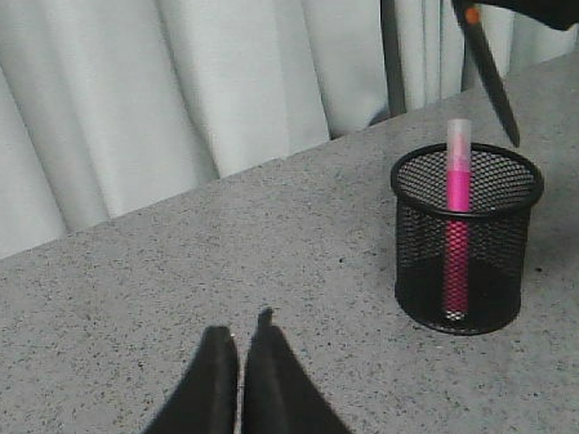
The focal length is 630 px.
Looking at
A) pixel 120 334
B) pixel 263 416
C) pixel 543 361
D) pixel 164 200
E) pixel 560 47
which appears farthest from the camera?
pixel 560 47

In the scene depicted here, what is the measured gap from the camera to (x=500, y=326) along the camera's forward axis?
42.4cm

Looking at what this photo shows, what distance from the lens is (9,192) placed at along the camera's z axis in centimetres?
50.4

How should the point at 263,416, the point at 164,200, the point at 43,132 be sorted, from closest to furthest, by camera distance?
the point at 263,416
the point at 43,132
the point at 164,200

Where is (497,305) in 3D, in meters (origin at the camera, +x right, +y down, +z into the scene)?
(0.130, 0.056, 0.417)

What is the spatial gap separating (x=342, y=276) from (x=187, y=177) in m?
0.201

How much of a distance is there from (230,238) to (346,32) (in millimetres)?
267

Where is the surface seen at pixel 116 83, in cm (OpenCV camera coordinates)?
(-14.3, -11.1, 51.3)

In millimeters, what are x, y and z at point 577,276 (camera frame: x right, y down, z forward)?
(197, 40, 461)

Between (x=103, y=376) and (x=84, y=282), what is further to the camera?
(x=84, y=282)

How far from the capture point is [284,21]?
566 mm

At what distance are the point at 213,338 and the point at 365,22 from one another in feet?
1.991

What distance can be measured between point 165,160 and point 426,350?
29.3 centimetres

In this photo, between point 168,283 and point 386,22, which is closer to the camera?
point 168,283

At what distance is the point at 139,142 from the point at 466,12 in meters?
0.320

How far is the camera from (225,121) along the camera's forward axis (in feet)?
1.959

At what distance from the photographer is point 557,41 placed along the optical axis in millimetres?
808

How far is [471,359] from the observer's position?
405 mm

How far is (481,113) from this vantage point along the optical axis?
26.98 inches

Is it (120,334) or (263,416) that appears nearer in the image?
(263,416)

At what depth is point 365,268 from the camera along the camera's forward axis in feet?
1.596

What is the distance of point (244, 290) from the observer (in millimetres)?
476

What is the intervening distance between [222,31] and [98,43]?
11.3cm
